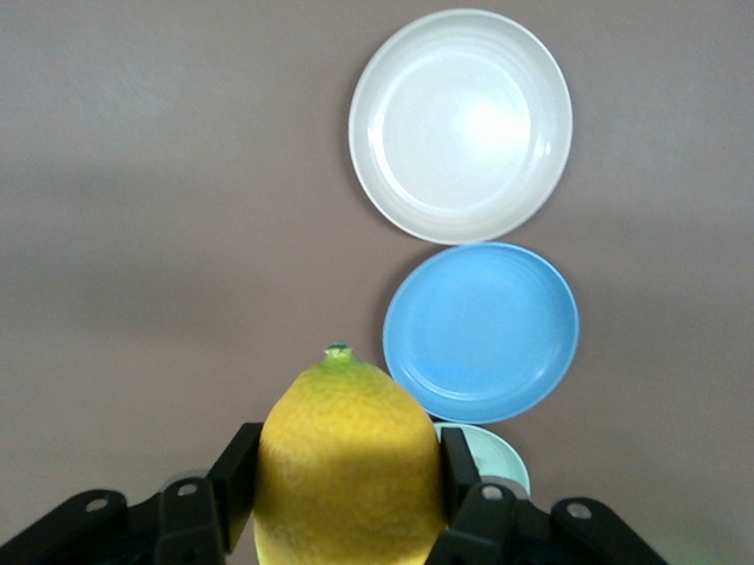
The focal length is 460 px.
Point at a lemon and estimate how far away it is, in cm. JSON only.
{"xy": [349, 494], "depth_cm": 12.5}
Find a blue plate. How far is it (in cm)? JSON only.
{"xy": [480, 336], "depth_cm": 48.0}
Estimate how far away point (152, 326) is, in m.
0.473
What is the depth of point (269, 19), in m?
0.395
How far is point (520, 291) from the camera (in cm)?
46.6
